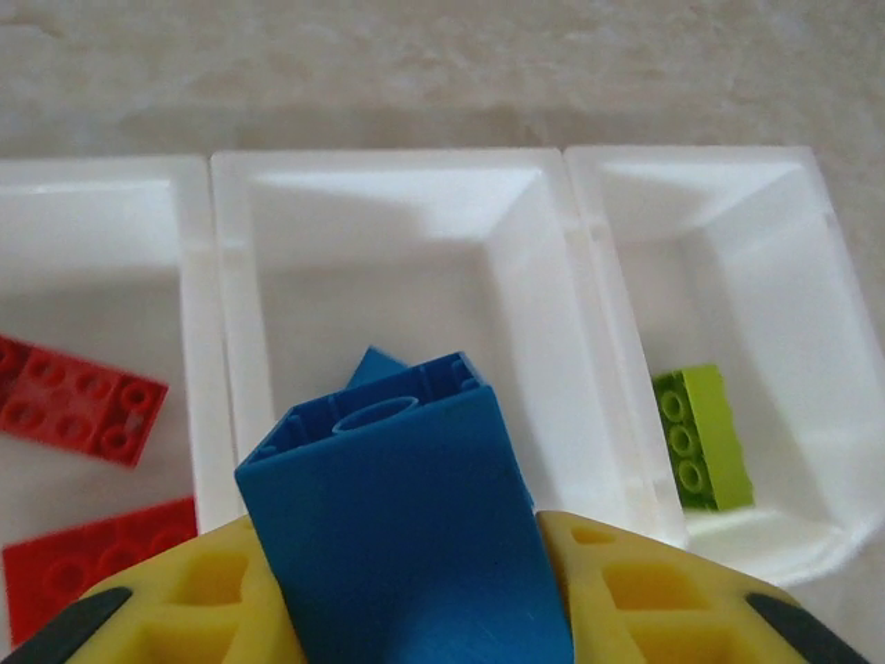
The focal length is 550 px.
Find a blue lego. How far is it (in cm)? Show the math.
Location: (389, 501)
Edge pixels: (281, 585), (530, 502)
Span in pixels = √((530 − 281)² + (585 − 502)²) = 262 px
Actual span ≈ 3.3 cm
Depth = focal length × actual span / span in pixels = 550 × 3.3 / 262 = 6.9 cm
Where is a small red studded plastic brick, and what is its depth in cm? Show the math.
Location: (65, 401)
Edge pixels: (60, 447), (84, 360)
Span in pixels = √((84 − 60)² + (447 − 360)²) = 90 px
Actual span ≈ 3.1 cm
Depth = focal length × actual span / span in pixels = 550 × 3.1 / 90 = 18.9 cm
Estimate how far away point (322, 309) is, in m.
0.238
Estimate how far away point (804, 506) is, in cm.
24.0
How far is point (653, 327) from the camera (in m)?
0.280
